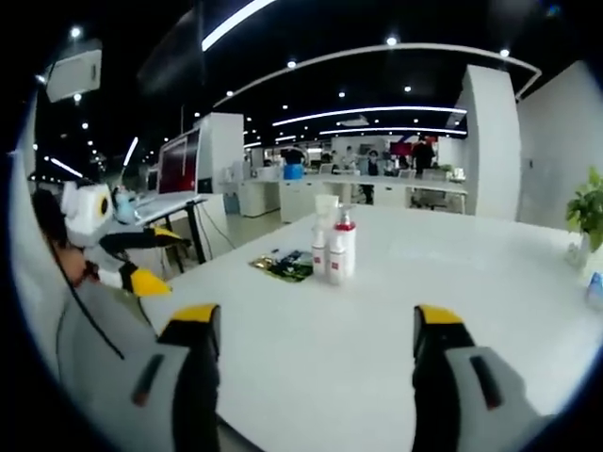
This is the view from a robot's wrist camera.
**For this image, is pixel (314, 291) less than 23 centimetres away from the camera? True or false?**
false

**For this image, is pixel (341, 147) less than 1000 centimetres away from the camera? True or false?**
true

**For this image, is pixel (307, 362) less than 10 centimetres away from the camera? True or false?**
false

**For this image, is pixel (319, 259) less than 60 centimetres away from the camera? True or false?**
true

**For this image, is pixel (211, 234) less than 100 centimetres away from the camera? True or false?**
false

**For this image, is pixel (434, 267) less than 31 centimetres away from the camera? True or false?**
false

